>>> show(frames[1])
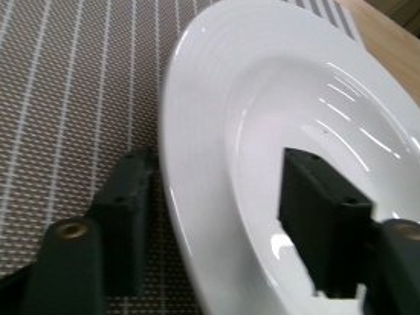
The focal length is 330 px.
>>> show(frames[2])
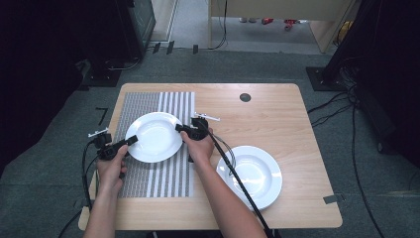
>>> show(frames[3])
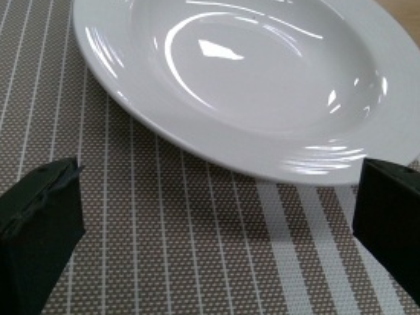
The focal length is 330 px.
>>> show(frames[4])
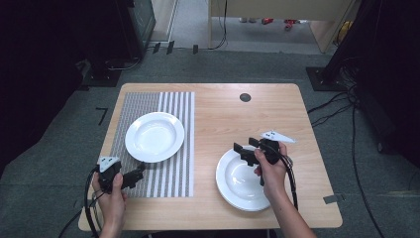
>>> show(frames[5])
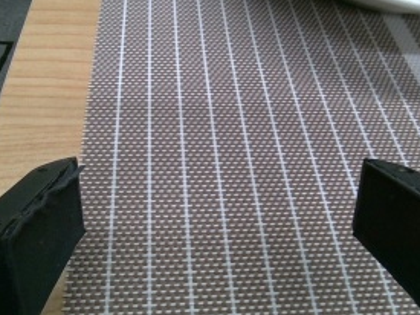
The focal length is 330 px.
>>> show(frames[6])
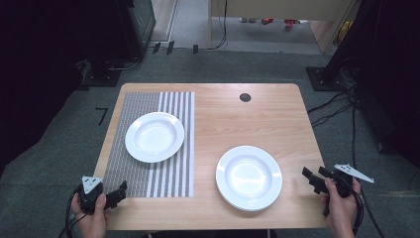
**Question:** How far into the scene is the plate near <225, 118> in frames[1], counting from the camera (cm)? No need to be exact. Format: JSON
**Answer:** {"value_cm": 10}

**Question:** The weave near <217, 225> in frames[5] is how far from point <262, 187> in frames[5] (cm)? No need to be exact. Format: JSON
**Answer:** {"value_cm": 2}

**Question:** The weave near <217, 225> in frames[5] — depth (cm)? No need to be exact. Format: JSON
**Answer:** {"value_cm": 12}

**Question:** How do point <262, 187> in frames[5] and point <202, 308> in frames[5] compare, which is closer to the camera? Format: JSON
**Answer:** {"value": "point <202, 308> in frames[5]"}

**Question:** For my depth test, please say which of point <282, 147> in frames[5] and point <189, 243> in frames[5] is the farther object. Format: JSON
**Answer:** {"value": "point <282, 147> in frames[5]"}

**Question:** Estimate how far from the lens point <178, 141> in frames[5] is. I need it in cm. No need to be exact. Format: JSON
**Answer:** {"value_cm": 13}

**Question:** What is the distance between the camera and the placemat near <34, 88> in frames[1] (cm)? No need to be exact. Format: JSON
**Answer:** {"value_cm": 11}

